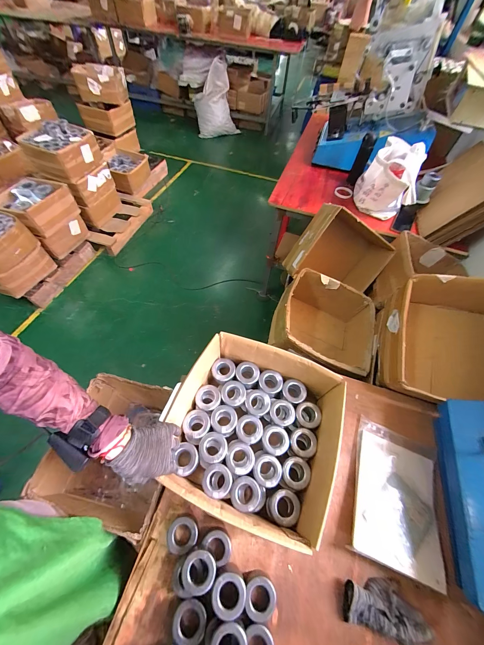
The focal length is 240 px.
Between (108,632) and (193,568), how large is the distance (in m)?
0.18

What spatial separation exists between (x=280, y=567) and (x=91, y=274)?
1.83m

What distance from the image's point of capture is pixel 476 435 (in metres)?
0.49

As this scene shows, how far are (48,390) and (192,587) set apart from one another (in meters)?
0.43

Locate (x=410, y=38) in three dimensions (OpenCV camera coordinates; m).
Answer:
(0.673, -1.136, 0.966)

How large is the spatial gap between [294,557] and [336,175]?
1.57 metres

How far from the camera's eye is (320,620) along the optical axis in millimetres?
471

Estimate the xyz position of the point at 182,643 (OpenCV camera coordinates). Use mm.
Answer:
(-103, 557, 418)

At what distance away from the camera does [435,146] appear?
1.26 m

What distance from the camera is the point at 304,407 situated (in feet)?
1.97

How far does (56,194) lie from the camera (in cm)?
146.4

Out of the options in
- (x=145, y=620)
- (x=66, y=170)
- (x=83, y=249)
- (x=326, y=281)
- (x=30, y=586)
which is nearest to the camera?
(x=30, y=586)

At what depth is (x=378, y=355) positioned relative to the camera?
2.586ft

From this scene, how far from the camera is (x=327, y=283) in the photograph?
91.0 cm

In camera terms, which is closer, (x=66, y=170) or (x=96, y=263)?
(x=66, y=170)

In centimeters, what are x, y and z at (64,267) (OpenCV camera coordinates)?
(-117.0, -36.2, 159.1)

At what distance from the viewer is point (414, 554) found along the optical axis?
48.1 cm

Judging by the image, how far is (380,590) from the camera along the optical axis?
47.4 cm

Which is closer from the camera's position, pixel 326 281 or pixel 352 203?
pixel 326 281

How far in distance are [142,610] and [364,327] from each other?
995 mm

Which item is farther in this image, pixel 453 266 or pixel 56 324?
pixel 56 324

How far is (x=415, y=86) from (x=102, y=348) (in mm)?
2028

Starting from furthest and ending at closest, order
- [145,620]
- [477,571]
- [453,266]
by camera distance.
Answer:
[453,266]
[145,620]
[477,571]
